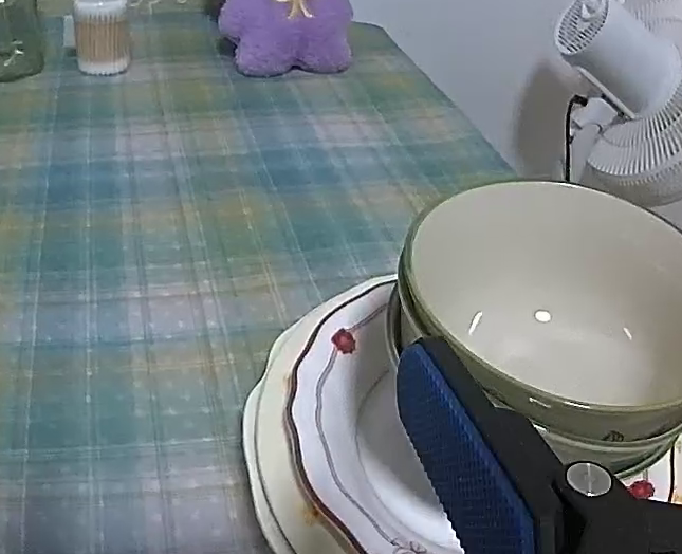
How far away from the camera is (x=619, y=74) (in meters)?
0.70

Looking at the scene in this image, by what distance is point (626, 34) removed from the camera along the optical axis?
2.205 ft

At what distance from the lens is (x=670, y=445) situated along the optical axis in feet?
0.61

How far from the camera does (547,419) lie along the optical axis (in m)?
0.17

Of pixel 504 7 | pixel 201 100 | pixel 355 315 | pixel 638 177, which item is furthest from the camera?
pixel 504 7

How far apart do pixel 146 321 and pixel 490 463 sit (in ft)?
0.94

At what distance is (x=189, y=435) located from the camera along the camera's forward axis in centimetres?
29.6

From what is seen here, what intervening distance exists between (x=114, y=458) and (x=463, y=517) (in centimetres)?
22.2

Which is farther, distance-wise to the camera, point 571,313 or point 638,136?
point 638,136

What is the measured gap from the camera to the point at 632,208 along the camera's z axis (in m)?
0.25

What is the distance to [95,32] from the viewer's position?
537mm

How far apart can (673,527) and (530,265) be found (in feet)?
0.62

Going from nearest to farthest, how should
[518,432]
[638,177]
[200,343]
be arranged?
[518,432] → [200,343] → [638,177]

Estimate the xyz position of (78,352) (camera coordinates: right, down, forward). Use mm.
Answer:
(-134, 42, 320)

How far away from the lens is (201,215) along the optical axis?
0.42 m

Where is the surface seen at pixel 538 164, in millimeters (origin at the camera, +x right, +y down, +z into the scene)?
(323, -166, 1006)

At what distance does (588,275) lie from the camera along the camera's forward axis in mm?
255

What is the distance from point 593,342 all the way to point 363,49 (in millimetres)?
516

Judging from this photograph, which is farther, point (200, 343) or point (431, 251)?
point (200, 343)

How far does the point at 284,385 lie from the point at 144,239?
0.575ft

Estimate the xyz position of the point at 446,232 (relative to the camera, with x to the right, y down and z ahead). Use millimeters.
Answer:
(39, -16, 240)

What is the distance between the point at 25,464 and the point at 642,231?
28.2cm
